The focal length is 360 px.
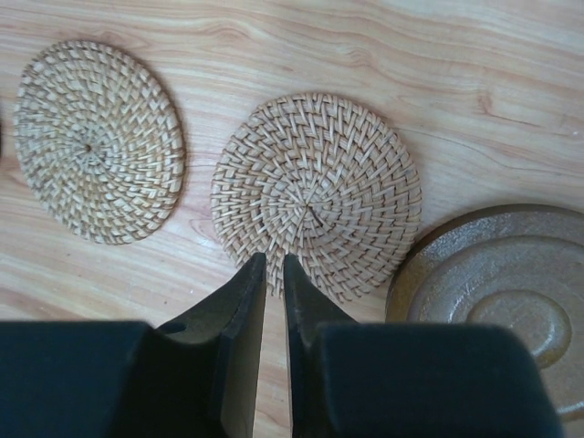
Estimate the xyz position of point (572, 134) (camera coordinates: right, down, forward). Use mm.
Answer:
(107, -31, 133)

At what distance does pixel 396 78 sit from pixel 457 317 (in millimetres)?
106

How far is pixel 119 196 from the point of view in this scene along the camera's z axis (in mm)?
191

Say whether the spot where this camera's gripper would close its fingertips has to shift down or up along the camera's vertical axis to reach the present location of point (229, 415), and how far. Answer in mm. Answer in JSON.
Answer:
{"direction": "down", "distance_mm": 20}

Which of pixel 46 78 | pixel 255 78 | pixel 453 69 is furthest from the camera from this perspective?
pixel 46 78

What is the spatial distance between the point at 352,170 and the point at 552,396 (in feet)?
0.431

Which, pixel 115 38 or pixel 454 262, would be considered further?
pixel 115 38

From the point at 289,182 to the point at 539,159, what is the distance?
4.00 inches

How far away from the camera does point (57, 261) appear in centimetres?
22.3

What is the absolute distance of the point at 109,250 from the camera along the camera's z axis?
20.9 cm

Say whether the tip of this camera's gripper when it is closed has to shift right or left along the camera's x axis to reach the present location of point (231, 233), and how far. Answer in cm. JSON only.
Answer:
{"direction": "left", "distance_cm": 2.2}

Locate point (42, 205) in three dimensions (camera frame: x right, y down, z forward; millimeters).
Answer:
(-145, -6, 206)

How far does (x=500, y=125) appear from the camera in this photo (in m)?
0.139

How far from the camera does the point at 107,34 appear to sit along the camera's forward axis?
172 mm

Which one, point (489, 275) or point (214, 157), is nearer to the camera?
point (489, 275)

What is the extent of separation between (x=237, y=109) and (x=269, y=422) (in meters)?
0.179

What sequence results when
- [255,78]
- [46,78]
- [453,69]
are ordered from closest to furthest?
[453,69]
[255,78]
[46,78]

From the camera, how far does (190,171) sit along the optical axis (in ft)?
0.591

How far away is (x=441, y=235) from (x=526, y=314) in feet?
0.164

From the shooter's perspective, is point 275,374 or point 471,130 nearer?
point 471,130

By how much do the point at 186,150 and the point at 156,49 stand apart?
49 millimetres

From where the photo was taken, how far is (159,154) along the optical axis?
17.6 cm

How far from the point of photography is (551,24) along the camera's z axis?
0.126 metres

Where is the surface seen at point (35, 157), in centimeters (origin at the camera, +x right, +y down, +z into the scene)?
(-14.4, -3.4, 19.9)

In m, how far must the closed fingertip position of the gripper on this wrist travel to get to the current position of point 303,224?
0.027

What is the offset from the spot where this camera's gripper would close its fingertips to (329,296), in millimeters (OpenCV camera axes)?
(26, 19, 22)

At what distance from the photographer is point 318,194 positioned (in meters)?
0.161
